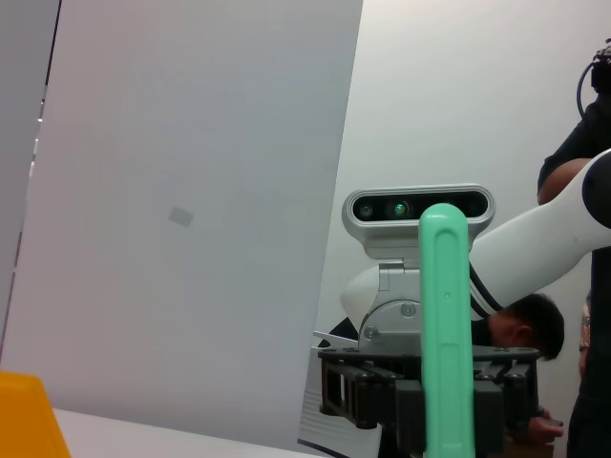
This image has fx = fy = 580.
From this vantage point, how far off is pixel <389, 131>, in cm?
205.8
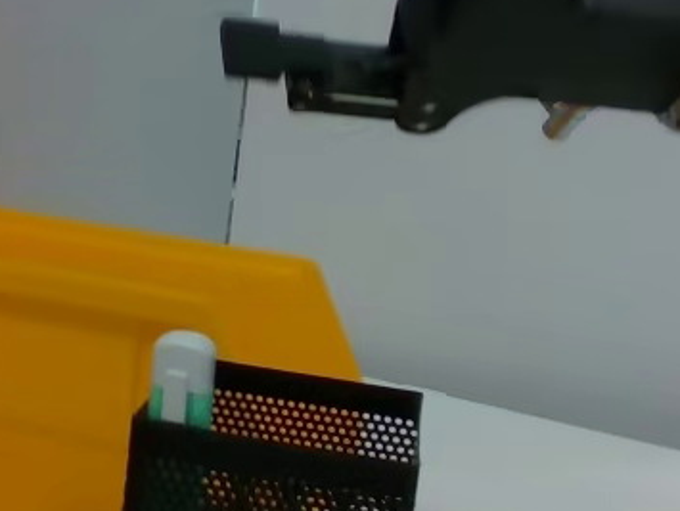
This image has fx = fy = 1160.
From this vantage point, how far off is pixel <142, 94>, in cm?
75.9
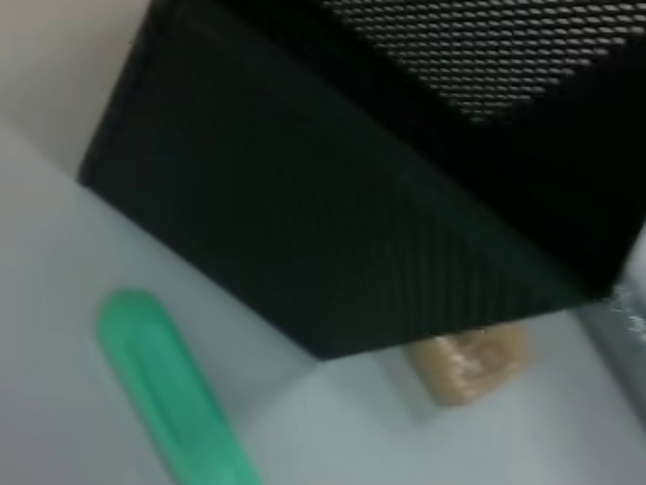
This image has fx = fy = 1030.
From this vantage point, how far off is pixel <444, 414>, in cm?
25.2
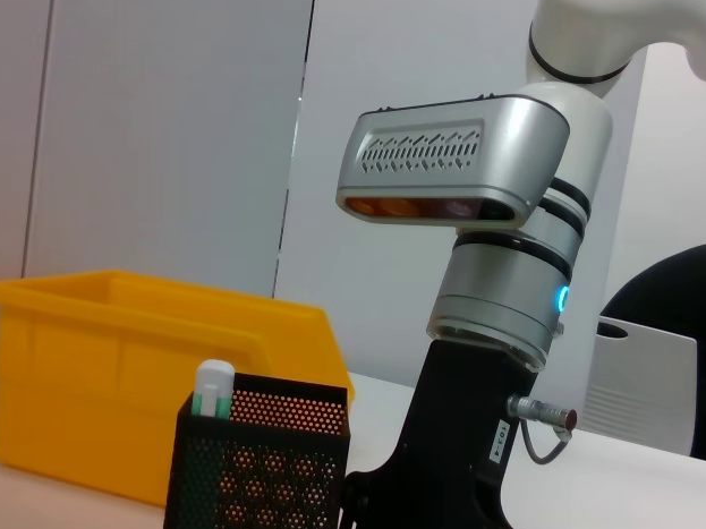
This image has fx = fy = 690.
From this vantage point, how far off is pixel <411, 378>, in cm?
87.1
